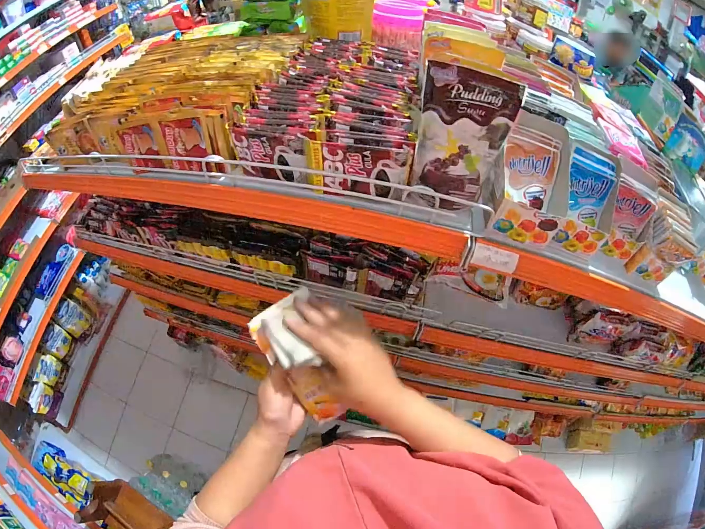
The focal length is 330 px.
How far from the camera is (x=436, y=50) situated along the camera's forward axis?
30.4 centimetres

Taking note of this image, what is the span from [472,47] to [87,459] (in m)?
1.991

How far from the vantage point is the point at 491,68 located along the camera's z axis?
252mm

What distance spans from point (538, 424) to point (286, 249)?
1352 millimetres

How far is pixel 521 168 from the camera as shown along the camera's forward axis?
331 mm

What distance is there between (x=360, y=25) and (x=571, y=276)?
0.564 meters

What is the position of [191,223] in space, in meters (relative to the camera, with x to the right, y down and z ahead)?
(-0.291, -0.078, 0.538)

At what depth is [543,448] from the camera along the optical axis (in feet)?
3.815

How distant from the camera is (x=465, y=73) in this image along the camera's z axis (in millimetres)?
236

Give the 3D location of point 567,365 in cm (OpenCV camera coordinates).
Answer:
(51.3, 22.4, 61.1)

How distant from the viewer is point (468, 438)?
348 millimetres

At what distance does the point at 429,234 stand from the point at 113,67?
2.443ft

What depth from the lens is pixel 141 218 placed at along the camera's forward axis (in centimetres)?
54.9

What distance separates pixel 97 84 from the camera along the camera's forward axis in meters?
0.429

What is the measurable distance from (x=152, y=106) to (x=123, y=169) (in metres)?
0.113

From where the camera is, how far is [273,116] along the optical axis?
328 millimetres

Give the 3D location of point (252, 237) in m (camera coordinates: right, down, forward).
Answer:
(-0.168, -0.047, 0.533)

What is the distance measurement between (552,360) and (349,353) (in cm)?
55.0
